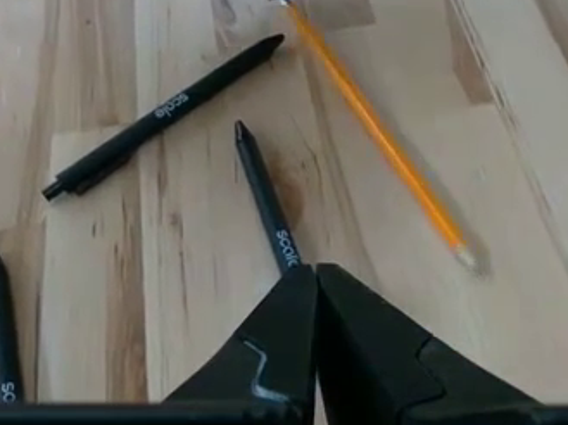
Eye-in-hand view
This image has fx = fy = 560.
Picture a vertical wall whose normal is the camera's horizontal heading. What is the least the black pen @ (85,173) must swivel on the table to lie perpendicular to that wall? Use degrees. Roughly 54°
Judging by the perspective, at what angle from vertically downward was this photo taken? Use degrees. Roughly 27°
